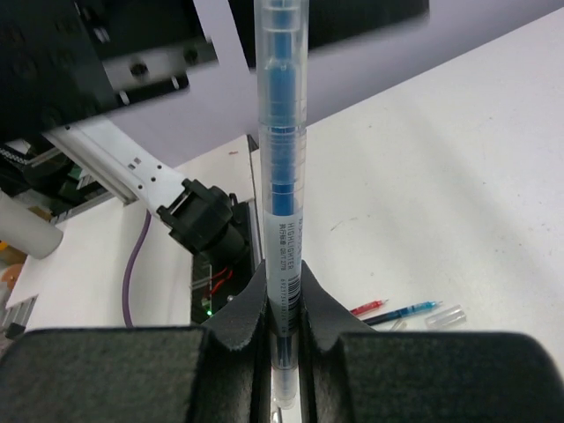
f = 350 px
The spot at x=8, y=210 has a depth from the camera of 70.5 cm.
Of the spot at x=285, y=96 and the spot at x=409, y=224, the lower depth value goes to the spot at x=285, y=96.
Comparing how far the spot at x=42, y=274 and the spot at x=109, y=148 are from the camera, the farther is the spot at x=42, y=274.
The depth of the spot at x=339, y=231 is 50.1 cm.
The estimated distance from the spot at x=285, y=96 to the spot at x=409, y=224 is 42.8 cm.
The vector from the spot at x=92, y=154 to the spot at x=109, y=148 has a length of 2.0 cm.
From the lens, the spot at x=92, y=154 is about 41.5 cm away.
